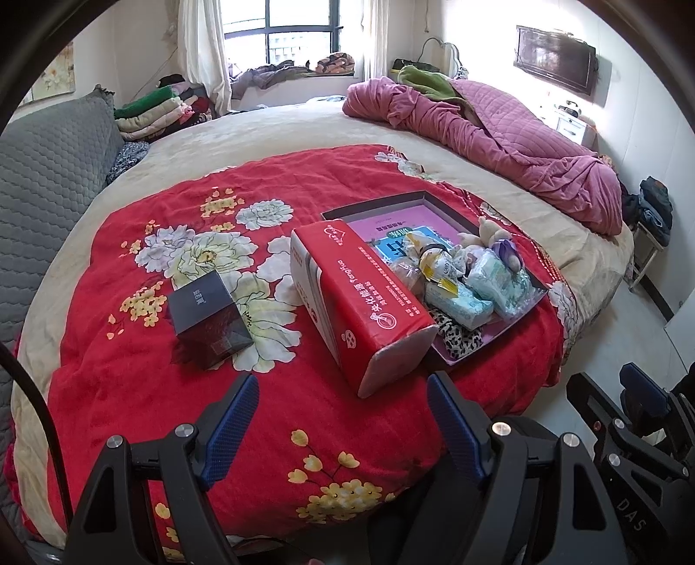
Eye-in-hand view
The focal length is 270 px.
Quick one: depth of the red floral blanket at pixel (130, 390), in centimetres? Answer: 24.1 centimetres.
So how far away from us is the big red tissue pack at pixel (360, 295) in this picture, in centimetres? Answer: 23.2 centimetres.
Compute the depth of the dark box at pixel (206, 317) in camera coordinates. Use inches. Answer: 9.8 inches.
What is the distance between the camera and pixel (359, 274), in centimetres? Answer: 25.0 centimetres.
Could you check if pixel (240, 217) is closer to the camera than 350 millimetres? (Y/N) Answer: N.
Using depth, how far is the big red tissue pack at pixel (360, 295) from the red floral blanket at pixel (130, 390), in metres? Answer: 0.306 metres.
